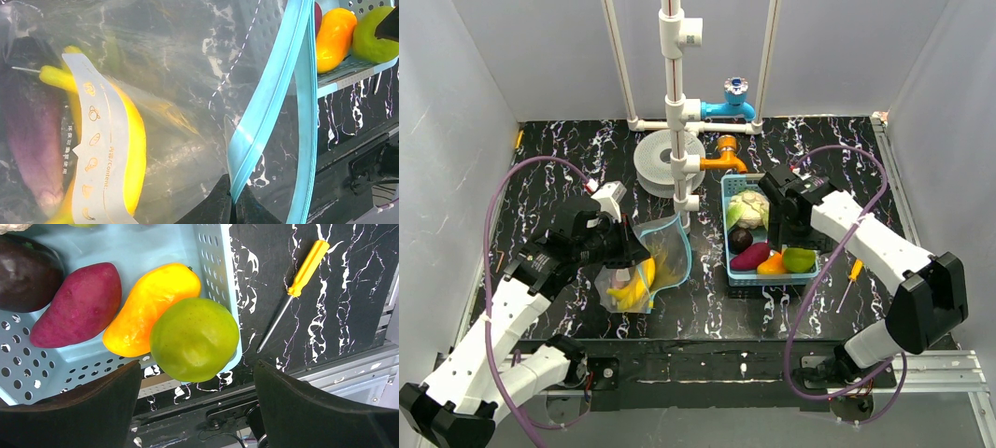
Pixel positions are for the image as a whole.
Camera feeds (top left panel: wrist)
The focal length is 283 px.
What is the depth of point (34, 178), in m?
0.261
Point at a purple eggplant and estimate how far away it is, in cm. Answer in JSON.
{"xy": [31, 136], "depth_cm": 26.1}
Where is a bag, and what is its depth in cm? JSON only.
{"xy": [188, 73], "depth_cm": 33.8}
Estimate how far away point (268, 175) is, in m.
0.419
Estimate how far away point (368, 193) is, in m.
0.550
